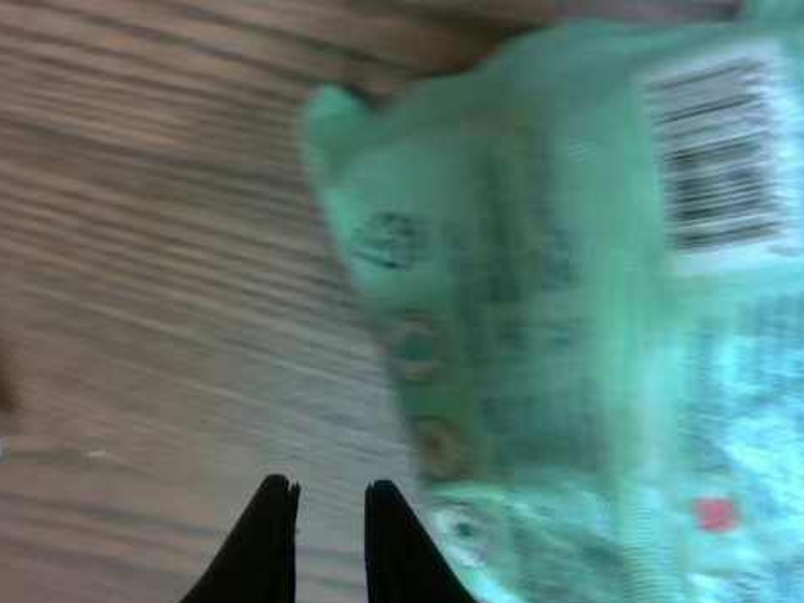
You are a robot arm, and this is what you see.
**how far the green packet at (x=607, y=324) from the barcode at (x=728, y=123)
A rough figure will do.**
31 mm

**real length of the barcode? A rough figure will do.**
28 mm

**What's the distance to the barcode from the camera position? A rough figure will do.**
72 mm

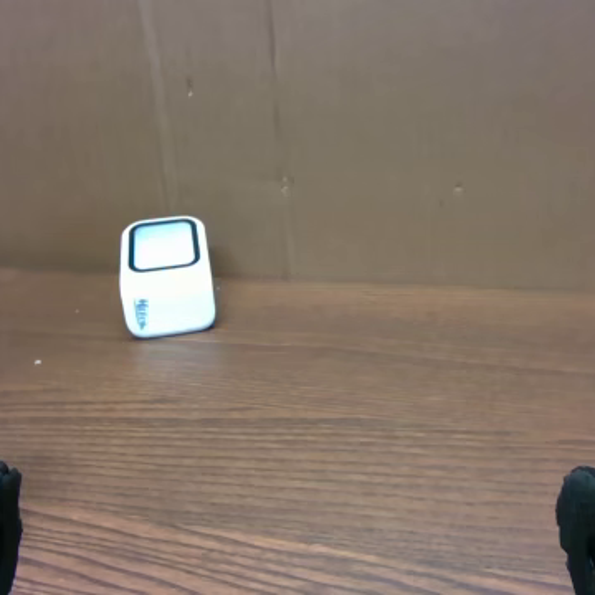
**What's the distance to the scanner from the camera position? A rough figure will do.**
528 mm

